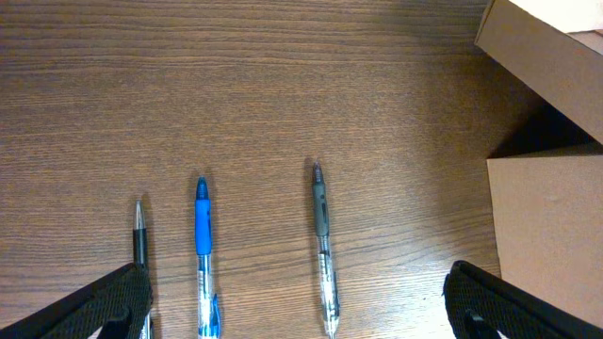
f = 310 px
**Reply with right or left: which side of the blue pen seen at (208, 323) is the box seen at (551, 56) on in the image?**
right

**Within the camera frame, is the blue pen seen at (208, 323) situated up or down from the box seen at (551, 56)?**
down

